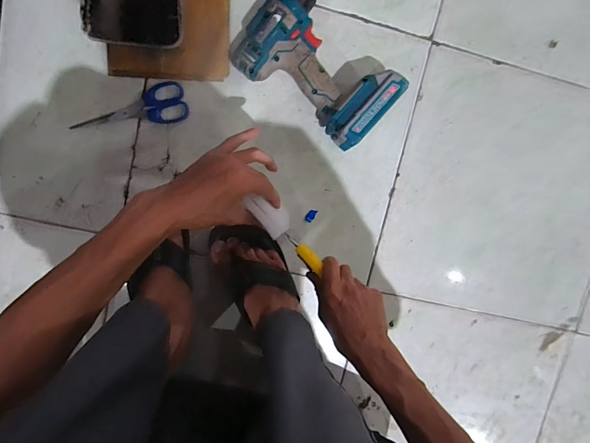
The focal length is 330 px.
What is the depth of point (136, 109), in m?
0.476
